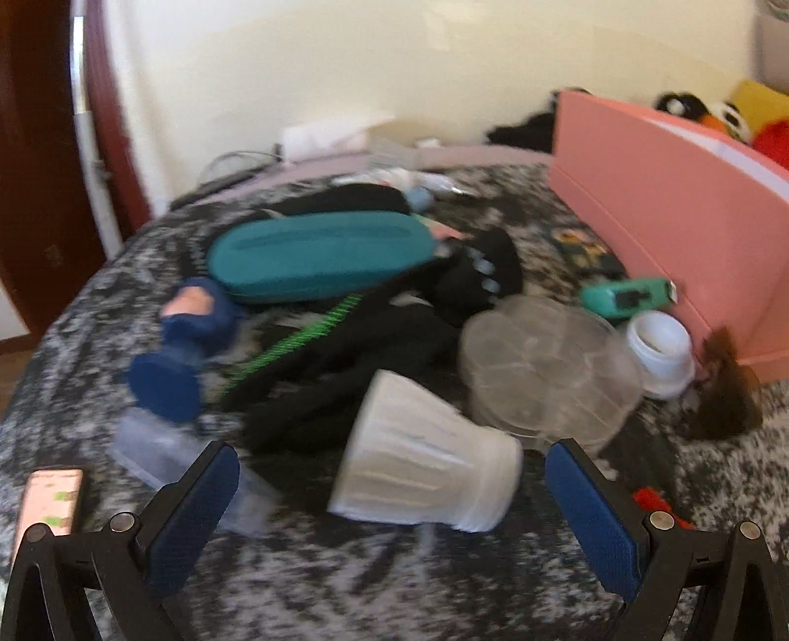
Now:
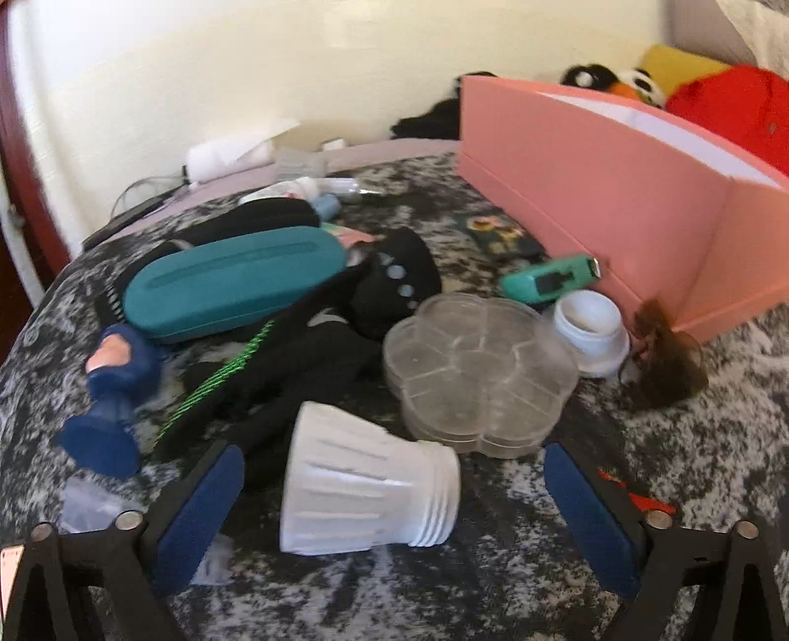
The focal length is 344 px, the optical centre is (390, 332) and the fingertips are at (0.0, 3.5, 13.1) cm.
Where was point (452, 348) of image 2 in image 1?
[527, 347]
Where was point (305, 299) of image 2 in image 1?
[391, 280]
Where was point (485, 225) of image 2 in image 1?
[571, 238]
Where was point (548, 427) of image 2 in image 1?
[606, 437]
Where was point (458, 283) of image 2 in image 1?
[539, 289]
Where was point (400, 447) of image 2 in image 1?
[467, 428]
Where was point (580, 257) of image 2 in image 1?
[658, 279]
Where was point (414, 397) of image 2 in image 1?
[485, 387]
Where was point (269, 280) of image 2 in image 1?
[358, 258]
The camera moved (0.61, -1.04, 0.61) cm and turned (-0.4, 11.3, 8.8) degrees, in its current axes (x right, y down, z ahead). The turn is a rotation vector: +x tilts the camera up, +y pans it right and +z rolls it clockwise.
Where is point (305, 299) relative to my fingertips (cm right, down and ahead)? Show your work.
Same point in image 1: (391, 280)
Lens distortion: small
Corrected for the turn = (391, 280) rotated by (0.4, -11.3, -8.8) degrees = (314, 282)
Parallax in y = 282 - 299 = -17 px
Pixels from centre = 282 - 332 = -50 px
Depth = (focal length · move down - pixels from centre · move ahead) / parallax = (344 · (-1.04) - (-50) · 0.61) / (-17) = (-357.76 - (-30.5)) / (-17) = -327.26 / (-17) = 19.3 cm
Right of the camera = (x - centre x) · depth / focal length = (305 - 390) · 19.3 / 344 = -4.8 cm
Down from the camera = (y - centre y) · depth / focal length = (299 - 332) · 19.3 / 344 = -1.9 cm
From the fingertips = (right, down, depth) - fingertips = (-4.8, -1.9, 19.3) - (0.0, 3.5, 13.1) = (-4.8, -5.4, 6.2) cm
Between the fingers? no
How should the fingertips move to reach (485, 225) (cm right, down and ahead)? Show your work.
Same point in image 1: (571, 238)
Lens distortion: too large to triangulate
Depth ≈ 27.7 cm
Right of the camera ≈ 8.1 cm
Down from the camera ≈ -9.2 cm
From the fingertips = (right, down, depth) - fingertips = (8.1, -9.2, 27.7) - (0.0, 3.5, 13.1) = (8.1, -12.7, 14.6) cm
Between the fingers? no
